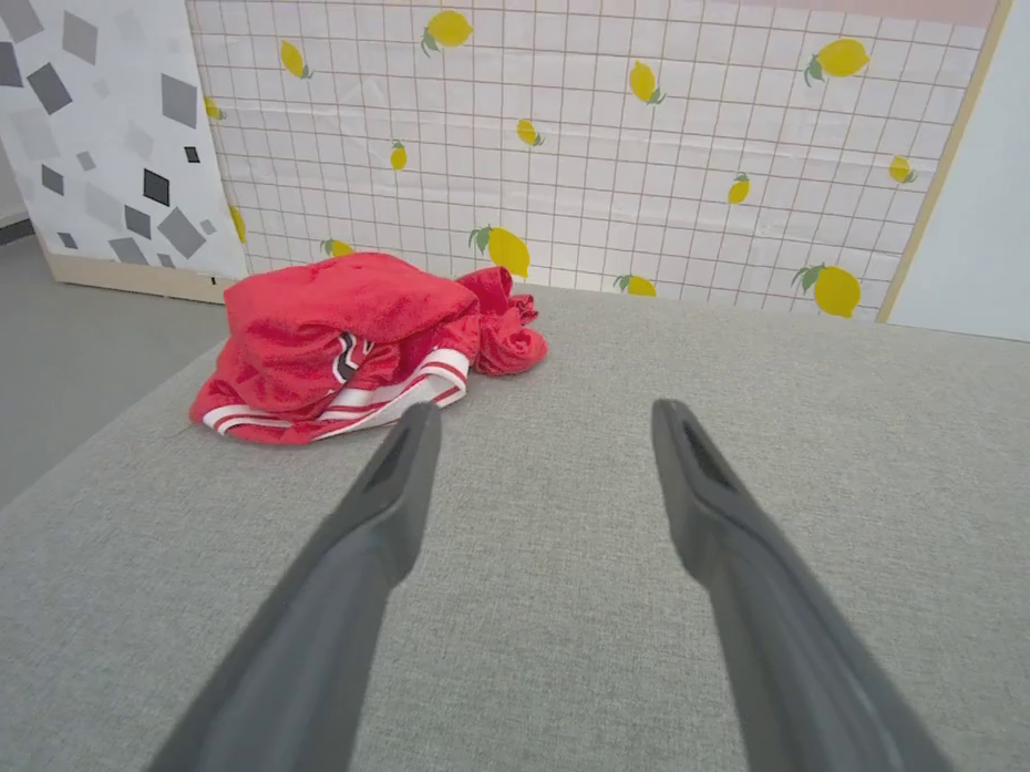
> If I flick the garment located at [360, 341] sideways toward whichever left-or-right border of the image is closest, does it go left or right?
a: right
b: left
b
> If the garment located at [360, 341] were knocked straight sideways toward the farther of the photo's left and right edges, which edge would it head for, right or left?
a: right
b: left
a
